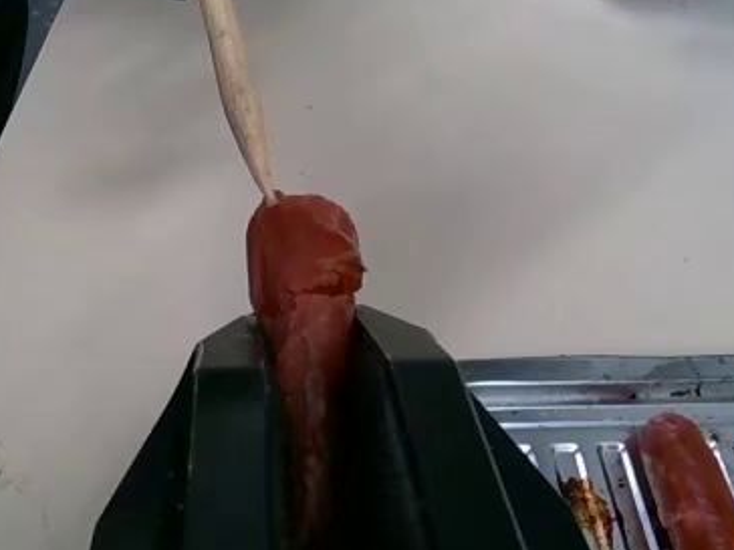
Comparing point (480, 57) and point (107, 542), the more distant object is point (480, 57).
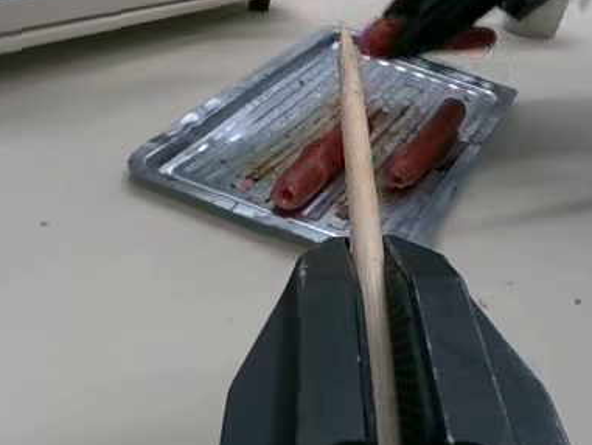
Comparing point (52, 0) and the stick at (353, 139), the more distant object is point (52, 0).
